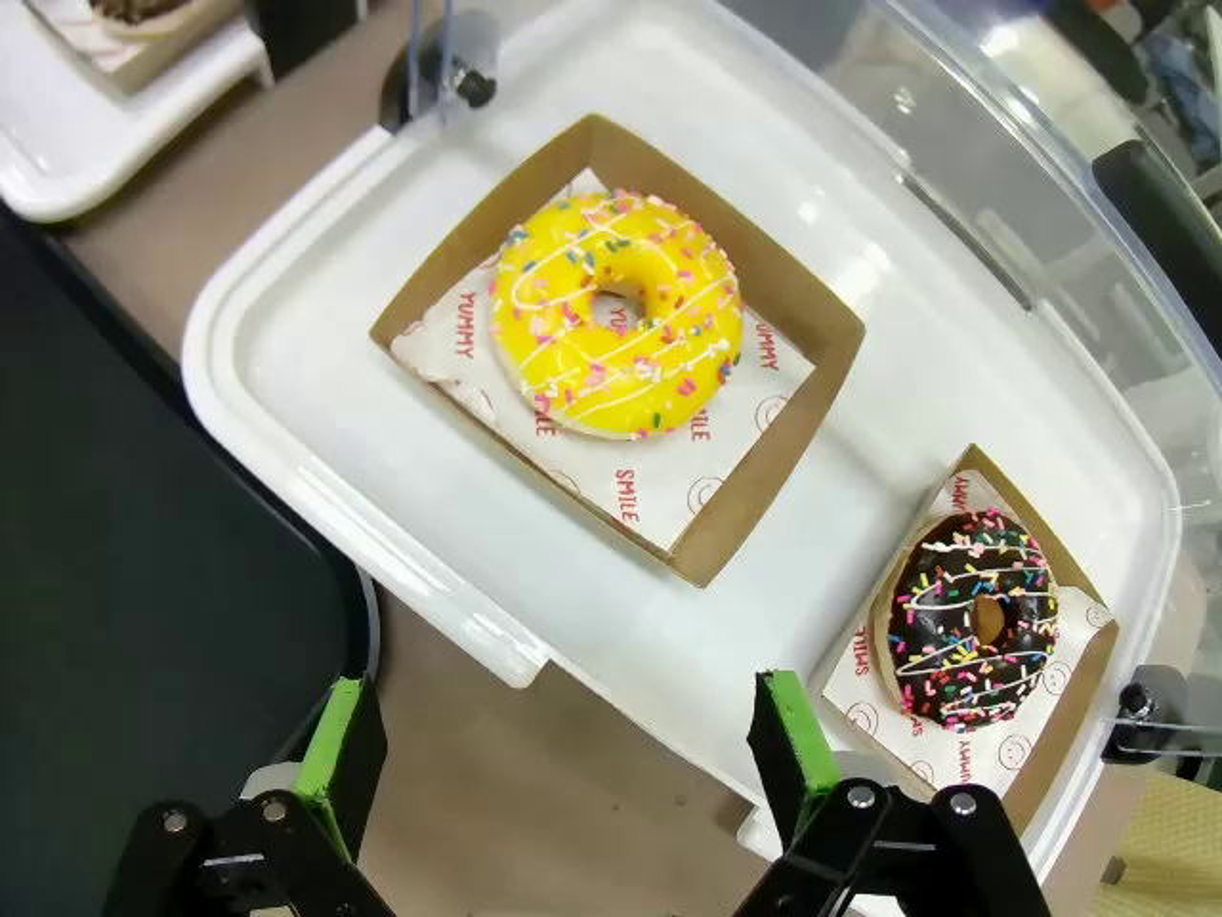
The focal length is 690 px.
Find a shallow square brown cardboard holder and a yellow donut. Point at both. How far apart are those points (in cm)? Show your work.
Shallow square brown cardboard holder: at (783, 291), depth ≈ 26.3 cm
Yellow donut: at (631, 383), depth ≈ 22.9 cm
Gap in the image plane ≈ 7.5 cm
Depth gap = 26.3 - 22.9 = 3.4 cm
Total distance = sqrt(gap in the image plane^2 + depth gap^2) = sqrt(7.5^2 + 3.4^2) = 8.2 cm
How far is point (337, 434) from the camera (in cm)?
23.3
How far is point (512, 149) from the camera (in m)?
0.273
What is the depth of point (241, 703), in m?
0.216
